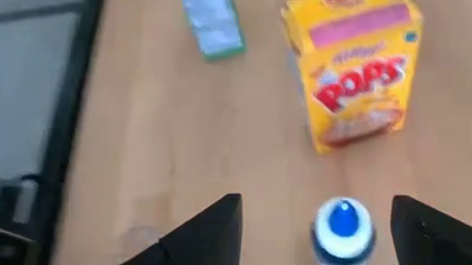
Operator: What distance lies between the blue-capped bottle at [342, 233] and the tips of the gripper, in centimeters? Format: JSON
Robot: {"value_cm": 7.9}
